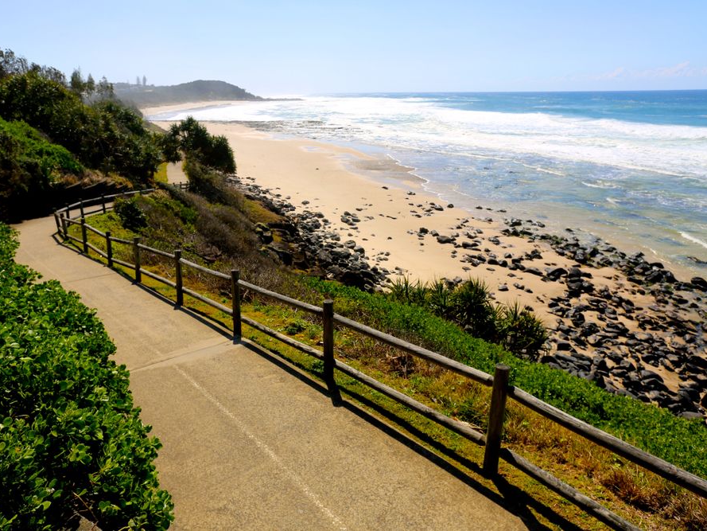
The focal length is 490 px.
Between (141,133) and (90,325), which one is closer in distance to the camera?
(90,325)

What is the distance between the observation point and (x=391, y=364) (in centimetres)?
873

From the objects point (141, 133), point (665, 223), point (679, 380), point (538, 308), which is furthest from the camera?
point (141, 133)

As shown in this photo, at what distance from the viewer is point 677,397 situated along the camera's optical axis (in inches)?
510

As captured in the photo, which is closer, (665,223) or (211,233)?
(211,233)

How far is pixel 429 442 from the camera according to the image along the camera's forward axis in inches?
244

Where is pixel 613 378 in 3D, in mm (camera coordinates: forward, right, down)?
(14046, 7345, 3194)

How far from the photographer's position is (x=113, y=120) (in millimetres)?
34771

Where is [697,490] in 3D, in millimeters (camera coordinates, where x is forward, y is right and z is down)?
(4164, 2860, 1876)

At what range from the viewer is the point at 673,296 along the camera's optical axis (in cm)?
1989

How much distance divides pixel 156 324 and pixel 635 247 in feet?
79.2

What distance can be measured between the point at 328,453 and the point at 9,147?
25.4m

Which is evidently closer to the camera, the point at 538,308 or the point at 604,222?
the point at 538,308

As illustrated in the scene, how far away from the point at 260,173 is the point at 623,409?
4008cm

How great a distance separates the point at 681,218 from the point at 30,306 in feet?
111

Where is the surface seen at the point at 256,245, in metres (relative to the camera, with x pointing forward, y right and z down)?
(22.54, -4.54, -0.93)

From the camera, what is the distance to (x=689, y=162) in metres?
46.1

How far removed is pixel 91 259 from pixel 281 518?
45.9ft

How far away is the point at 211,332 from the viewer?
9.71 meters

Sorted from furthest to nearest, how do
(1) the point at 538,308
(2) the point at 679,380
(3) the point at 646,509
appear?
(1) the point at 538,308 > (2) the point at 679,380 > (3) the point at 646,509

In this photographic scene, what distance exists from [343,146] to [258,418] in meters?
58.9

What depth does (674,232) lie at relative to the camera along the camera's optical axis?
27.6 meters

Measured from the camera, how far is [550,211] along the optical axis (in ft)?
106
